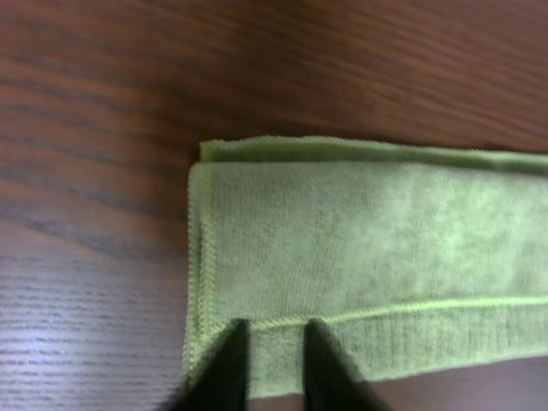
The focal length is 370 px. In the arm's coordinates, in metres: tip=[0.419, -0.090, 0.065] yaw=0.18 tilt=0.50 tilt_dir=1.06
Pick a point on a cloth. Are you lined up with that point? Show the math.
Cloth: pixel (454, 251)
Going straight down, the gripper lands at: (218, 271)
Offset right in the image ≈ 0.129 m
Offset up in the image ≈ 0.001 m
Image right, in the arm's axes = (cos(yaw), sin(yaw)) = (cos(0.18), sin(0.18)) = (0.984, 0.179)
Image up, in the arm's axes = (-sin(yaw), cos(yaw)) = (-0.179, 0.984)
Move = offset right × image right + offset up × image up = 0.129 × (0.984, 0.179) + 0.001 × (-0.179, 0.984) = (0.127, 0.024) m
Goal = tip + move = (0.419, -0.090) + (0.127, 0.024) = (0.546, -0.066) m
Length of the move = √(0.127² + 0.024²) = 0.129 m
Lined up (within 0.02 m)? 0.129 ≥ 0.02, so no
